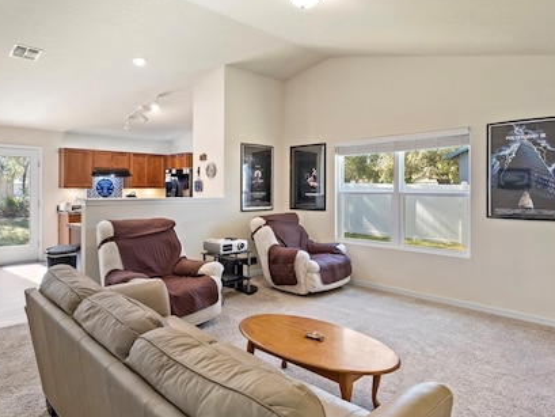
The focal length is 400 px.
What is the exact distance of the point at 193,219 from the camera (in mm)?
5121

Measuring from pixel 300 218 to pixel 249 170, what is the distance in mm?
1117

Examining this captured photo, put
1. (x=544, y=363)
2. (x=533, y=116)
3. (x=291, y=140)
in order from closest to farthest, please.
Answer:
(x=544, y=363)
(x=533, y=116)
(x=291, y=140)

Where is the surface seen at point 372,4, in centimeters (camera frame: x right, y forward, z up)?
(74, 337, 162)

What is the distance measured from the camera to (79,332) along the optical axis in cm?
147

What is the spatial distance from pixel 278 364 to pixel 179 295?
104 cm

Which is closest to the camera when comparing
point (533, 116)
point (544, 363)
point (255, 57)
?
point (544, 363)

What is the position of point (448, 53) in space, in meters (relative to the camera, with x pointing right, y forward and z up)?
(1.81, 4.56, 1.65)

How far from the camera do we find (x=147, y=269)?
3.84m

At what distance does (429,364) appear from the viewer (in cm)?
299

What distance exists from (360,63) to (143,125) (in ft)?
13.5

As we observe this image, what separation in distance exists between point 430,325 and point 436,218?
60.3 inches

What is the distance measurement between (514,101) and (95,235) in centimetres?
451

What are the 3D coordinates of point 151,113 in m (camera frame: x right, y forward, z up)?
(-2.14, 6.61, 1.59)

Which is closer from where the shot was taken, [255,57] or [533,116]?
[533,116]

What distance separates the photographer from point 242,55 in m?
5.12

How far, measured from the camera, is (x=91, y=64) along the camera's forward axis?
4.59 meters

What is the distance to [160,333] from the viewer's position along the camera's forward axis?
1.24m

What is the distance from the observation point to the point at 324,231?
5.91 meters

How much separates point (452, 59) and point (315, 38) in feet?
4.97

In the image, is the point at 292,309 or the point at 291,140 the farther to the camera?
the point at 291,140

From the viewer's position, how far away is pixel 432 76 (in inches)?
191

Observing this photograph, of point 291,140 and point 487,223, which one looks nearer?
point 487,223
